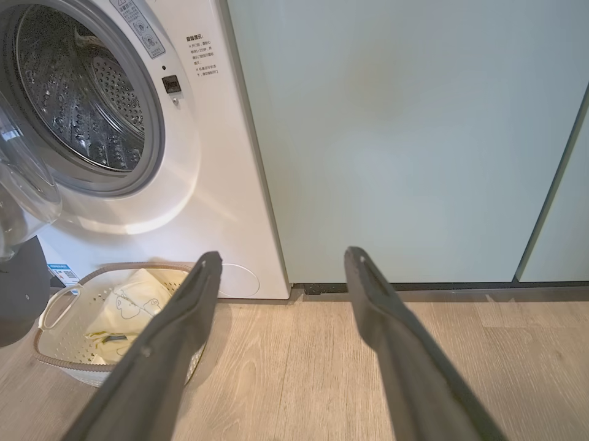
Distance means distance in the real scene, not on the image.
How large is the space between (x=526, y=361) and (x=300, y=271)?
1.400 feet

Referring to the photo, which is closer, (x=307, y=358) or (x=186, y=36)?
(x=186, y=36)

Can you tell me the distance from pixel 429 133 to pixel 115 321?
62.0 centimetres

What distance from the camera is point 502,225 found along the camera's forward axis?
0.48 m

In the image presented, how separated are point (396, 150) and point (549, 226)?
29.0cm

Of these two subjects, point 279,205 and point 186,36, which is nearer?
point 186,36

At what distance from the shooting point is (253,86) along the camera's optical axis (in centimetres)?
38.7

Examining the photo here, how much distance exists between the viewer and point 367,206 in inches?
19.06

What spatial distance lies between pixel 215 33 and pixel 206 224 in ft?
1.02

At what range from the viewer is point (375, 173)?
0.45 meters

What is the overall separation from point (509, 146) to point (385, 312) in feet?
1.45

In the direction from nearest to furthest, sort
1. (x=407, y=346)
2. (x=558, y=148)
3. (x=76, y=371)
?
(x=407, y=346), (x=558, y=148), (x=76, y=371)

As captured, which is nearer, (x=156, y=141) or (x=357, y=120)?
(x=357, y=120)

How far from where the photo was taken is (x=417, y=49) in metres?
0.34

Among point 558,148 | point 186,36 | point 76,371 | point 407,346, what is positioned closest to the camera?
point 407,346

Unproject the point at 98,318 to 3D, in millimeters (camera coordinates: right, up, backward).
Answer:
(-385, -194, -564)

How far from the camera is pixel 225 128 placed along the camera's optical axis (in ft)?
1.39

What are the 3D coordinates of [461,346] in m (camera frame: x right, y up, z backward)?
(0.308, -0.235, -0.557)

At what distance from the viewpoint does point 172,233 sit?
0.57 m

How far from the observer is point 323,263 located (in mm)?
575

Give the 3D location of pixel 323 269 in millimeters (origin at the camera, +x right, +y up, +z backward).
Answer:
(55, -96, -586)

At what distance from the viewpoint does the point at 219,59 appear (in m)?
0.37

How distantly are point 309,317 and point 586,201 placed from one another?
1.677ft
